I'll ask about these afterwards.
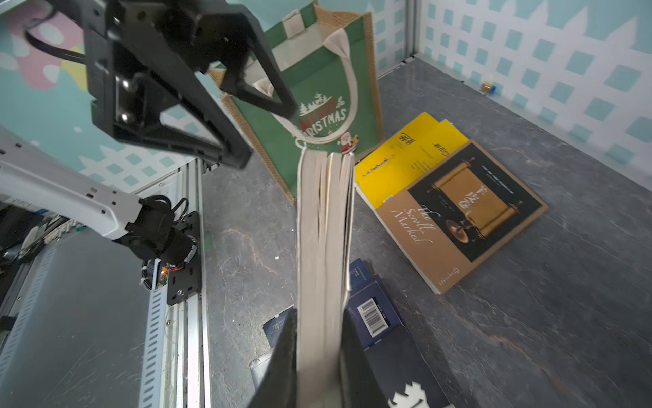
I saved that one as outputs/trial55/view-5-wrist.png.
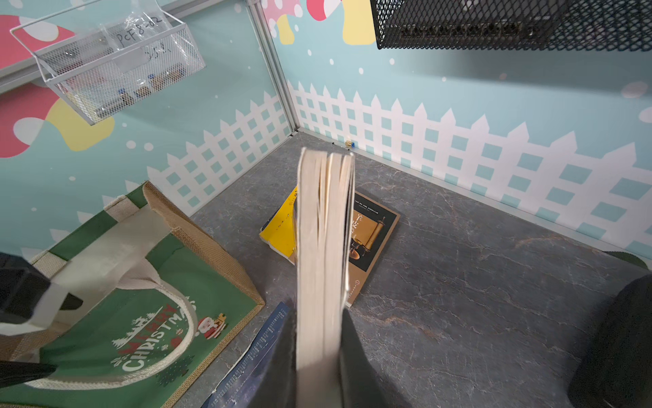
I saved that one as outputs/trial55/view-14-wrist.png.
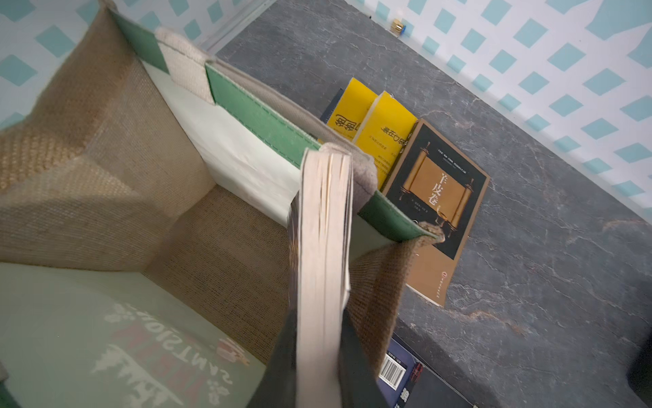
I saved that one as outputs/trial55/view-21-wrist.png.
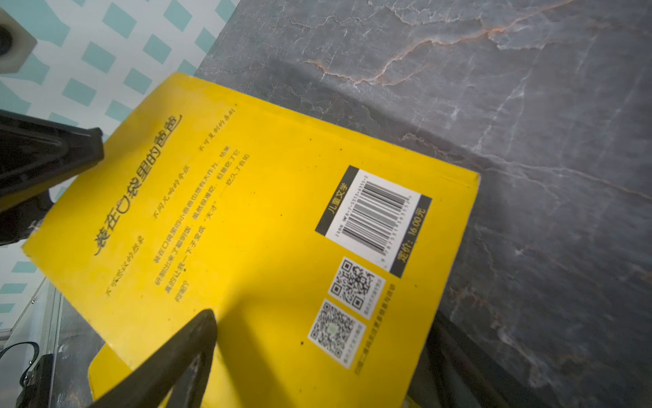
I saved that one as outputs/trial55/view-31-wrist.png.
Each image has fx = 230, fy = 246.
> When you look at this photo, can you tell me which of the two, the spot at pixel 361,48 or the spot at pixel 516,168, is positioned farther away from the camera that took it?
The spot at pixel 361,48.
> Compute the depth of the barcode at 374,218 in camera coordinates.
That's 3.8 in.
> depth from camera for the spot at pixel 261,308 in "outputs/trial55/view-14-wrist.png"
Depth: 17.8 in.
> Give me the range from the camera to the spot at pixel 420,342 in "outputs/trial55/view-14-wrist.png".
14.0 in or so.
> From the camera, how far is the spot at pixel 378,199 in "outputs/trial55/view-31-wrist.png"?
3.9 in or so.
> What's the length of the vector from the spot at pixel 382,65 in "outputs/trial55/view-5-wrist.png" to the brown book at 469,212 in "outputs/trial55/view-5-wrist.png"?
Roughly 22.0 in in a straight line.
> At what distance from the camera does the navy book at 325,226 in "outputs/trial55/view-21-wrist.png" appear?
That's 2.8 in.
